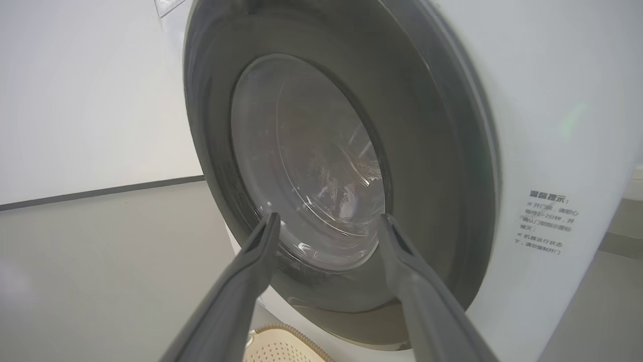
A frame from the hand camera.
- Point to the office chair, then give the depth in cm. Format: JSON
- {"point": null, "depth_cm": null}
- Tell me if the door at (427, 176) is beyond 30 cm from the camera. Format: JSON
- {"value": false}
